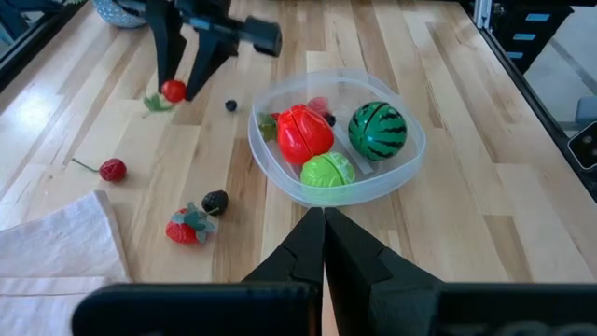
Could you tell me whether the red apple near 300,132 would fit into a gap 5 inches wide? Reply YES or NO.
YES.
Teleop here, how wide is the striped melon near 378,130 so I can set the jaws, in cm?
About 6.1 centimeters across.
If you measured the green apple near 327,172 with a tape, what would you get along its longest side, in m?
0.050 meters or so.
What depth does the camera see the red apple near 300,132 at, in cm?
About 30.4 centimeters from the camera.
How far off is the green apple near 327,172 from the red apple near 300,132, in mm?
roughly 52 millimeters
